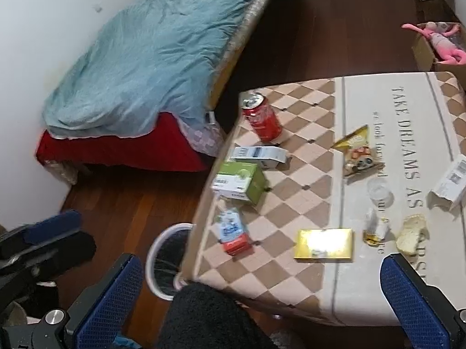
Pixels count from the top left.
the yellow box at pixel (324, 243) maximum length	11 centimetres.
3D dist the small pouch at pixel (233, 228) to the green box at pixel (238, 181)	10 centimetres.
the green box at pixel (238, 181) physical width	11 centimetres.
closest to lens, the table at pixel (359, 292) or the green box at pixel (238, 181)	The table.
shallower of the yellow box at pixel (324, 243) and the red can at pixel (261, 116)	The yellow box.
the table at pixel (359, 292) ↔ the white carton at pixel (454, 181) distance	27 centimetres.
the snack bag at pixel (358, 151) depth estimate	55 centimetres.
